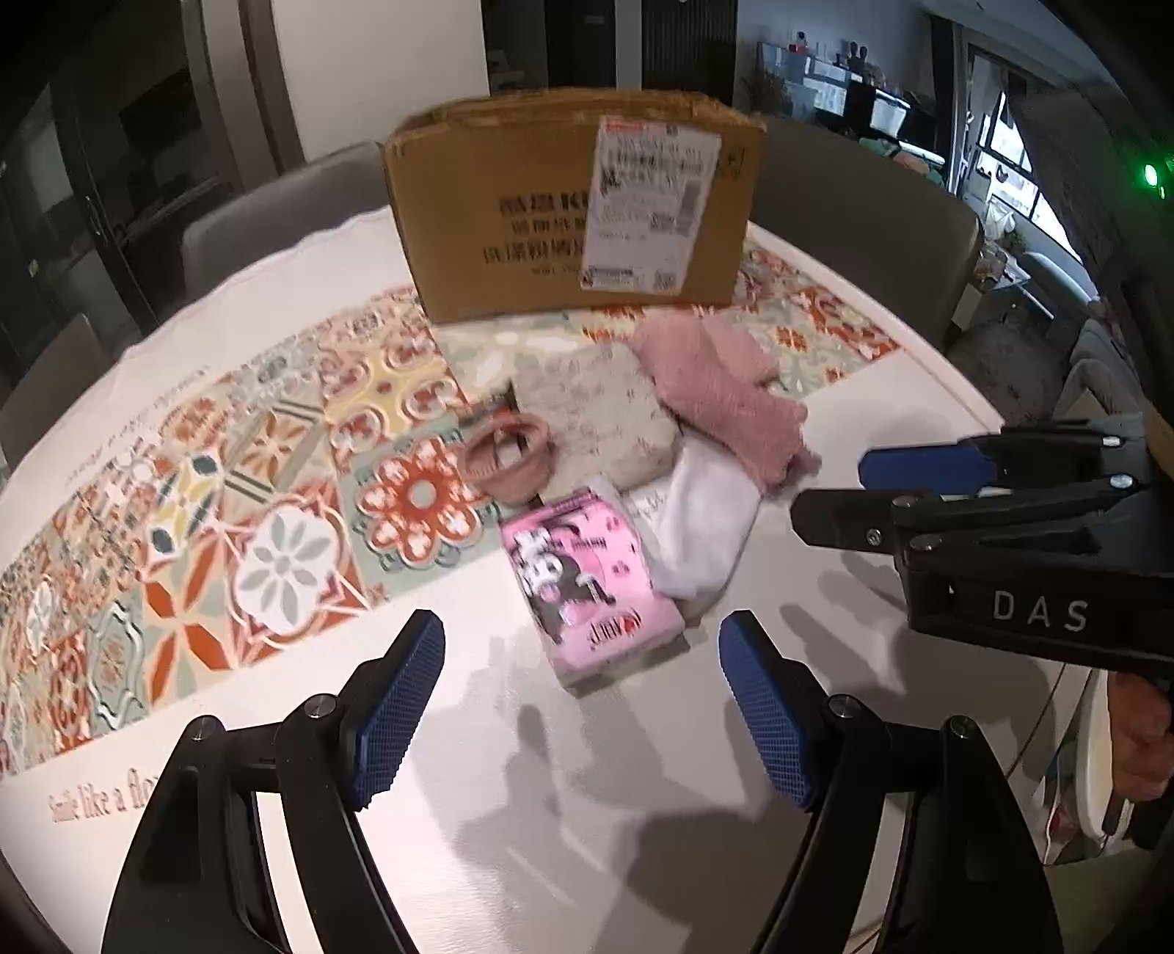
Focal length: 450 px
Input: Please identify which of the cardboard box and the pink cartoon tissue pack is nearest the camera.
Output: The pink cartoon tissue pack.
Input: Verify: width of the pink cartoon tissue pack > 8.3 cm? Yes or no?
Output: No.
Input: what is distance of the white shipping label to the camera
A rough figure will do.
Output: ~21 cm.
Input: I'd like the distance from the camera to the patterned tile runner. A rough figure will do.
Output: ~23 cm.
